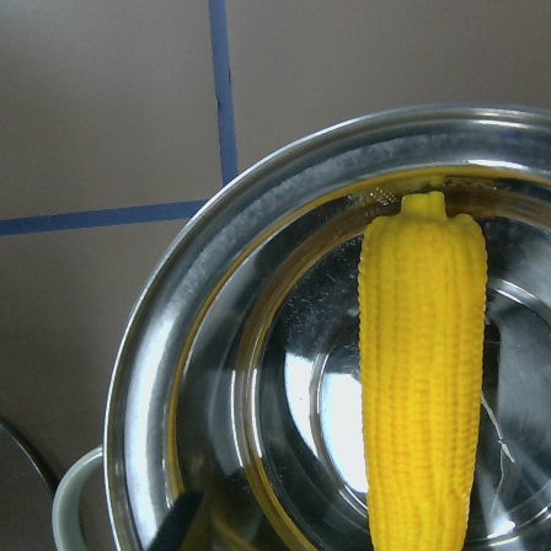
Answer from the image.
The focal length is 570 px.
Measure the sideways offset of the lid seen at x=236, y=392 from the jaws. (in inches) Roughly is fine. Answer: left 2 in
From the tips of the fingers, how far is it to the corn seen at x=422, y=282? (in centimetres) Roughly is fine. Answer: about 9 cm
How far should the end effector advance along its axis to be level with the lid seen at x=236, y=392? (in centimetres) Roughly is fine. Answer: about 10 cm
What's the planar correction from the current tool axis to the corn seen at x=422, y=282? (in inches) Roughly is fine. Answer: right 1 in, up 2 in
